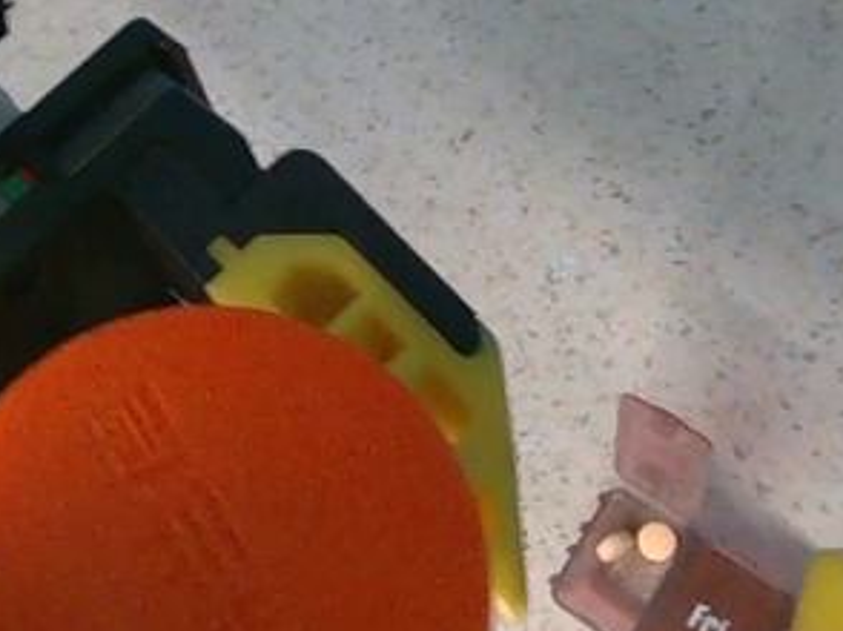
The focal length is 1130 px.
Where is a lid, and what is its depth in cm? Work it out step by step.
Position in the image: (663, 454)
Edge pixels: (616, 425), (704, 489)
Span in pixels = √((704 − 616)² + (489 − 425)²) = 109 px
True span ≈ 2.8 cm
Depth = focal length × true span / span in pixels = 1130 × 2.8 / 109 = 29.0 cm
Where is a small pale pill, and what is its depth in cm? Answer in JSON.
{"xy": [658, 540], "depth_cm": 31.6}
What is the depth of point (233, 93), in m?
0.478
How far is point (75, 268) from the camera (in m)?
0.172
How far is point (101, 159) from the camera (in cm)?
16.7
